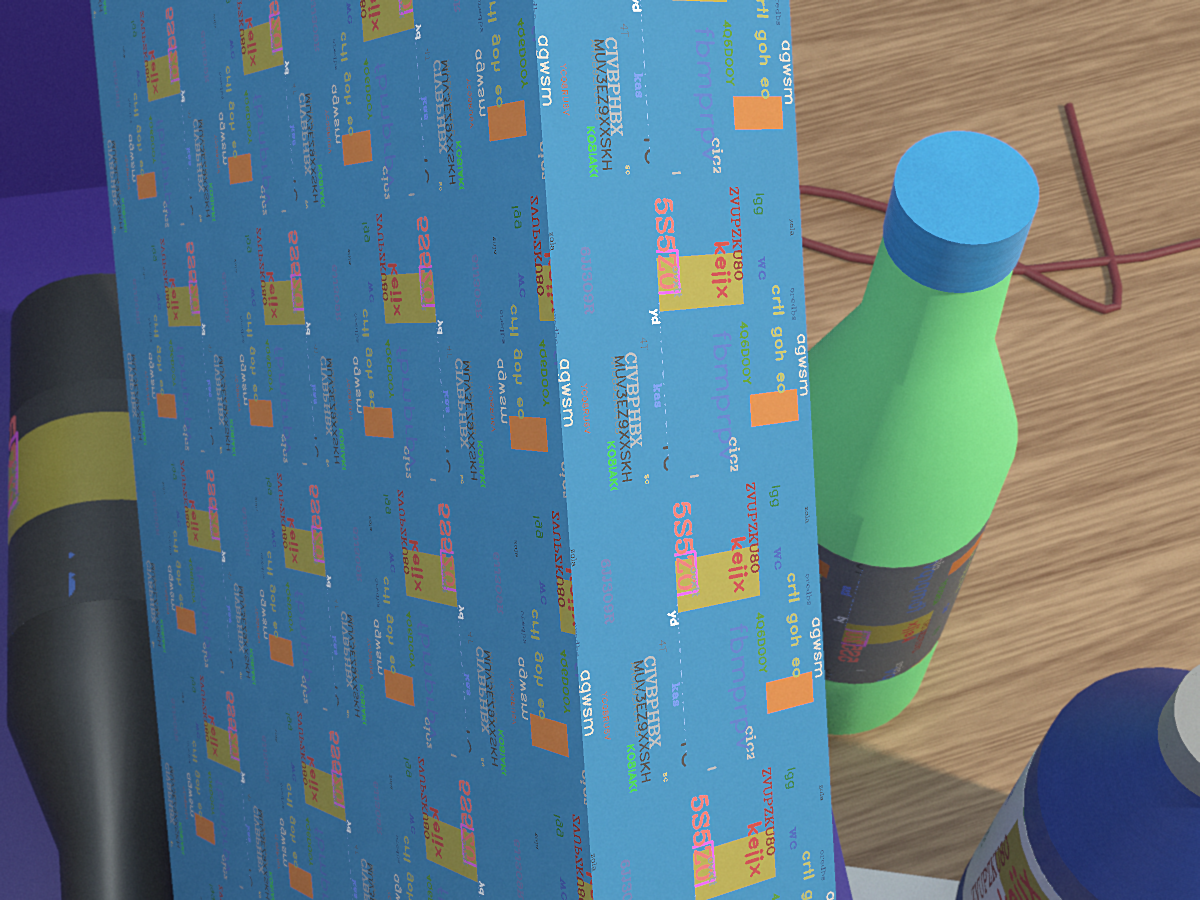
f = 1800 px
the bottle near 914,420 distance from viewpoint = 419mm
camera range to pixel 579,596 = 308mm
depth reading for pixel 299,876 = 412mm
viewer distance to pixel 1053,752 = 433mm
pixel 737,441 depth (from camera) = 327mm
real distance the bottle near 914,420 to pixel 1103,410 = 224mm
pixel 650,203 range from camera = 313mm
